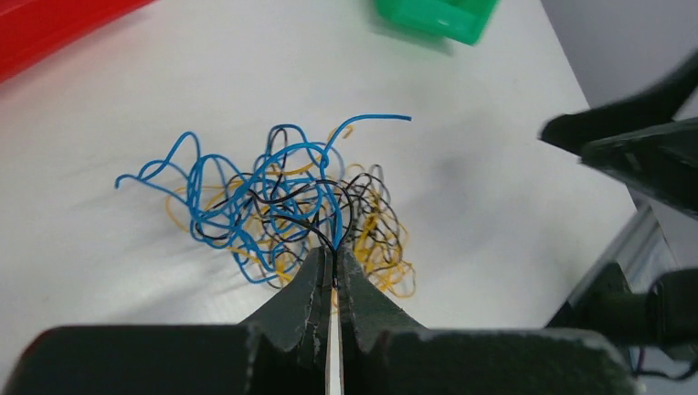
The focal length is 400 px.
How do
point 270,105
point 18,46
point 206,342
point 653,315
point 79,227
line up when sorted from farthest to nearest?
point 653,315, point 270,105, point 79,227, point 18,46, point 206,342

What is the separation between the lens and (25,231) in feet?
0.66

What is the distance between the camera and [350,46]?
37.3cm

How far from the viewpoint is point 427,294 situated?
1.138 ft

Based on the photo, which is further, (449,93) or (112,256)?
(449,93)

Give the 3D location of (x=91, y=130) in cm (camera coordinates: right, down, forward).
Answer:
(-15.4, -4.0, 23.3)

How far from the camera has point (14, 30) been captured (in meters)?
0.19

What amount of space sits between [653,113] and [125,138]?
0.37m

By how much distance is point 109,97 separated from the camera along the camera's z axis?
243mm

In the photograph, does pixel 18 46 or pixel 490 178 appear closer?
pixel 18 46

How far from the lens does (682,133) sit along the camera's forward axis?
218 mm

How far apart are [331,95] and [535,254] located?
0.29 m

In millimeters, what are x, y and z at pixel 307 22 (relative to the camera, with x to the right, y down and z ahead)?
(-37, -154, 352)

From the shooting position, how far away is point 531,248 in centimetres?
45.2

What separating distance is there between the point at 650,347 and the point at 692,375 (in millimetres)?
52

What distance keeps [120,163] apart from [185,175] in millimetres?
38

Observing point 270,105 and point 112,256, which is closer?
point 112,256

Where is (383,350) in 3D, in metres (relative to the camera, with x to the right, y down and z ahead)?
(0.003, 0.013, 0.033)

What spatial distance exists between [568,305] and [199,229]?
16.79 inches

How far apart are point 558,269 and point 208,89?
430 mm

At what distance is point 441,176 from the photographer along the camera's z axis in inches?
15.62

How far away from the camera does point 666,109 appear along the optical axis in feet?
0.96

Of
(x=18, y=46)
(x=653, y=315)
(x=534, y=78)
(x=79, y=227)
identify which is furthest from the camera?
(x=534, y=78)
